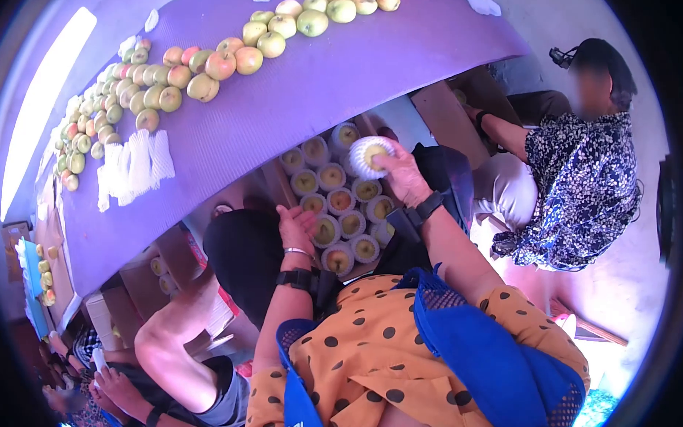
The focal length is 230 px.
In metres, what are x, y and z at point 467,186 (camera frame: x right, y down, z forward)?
(0.242, -0.051, 0.381)

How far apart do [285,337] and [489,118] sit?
2.345 feet

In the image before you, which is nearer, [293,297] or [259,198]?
[293,297]

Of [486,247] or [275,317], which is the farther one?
[486,247]

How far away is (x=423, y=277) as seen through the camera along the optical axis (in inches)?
10.84

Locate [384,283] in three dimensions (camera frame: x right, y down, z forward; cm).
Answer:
(7.6, 12.2, 37.5)

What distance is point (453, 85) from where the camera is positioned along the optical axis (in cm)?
81.8

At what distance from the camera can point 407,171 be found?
383 mm

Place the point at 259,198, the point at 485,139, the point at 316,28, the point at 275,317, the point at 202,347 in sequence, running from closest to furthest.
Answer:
the point at 275,317 → the point at 316,28 → the point at 202,347 → the point at 485,139 → the point at 259,198

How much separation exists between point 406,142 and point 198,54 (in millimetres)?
733

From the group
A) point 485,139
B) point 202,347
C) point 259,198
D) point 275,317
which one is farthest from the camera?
point 259,198

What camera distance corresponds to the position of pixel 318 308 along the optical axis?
37.8cm

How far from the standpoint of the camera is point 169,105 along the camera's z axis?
337 millimetres

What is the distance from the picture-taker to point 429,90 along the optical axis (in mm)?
626

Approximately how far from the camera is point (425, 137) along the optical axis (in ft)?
2.683

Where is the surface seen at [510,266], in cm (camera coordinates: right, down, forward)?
(80.4, 25.0, 82.5)

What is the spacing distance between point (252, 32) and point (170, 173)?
0.344m

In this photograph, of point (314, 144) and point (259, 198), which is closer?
point (314, 144)

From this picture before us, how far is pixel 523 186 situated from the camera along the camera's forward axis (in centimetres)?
36.6

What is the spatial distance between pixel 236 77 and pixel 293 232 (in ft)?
1.161

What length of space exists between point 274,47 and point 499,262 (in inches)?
43.67

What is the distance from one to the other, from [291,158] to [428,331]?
0.576m

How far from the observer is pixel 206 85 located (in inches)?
12.97
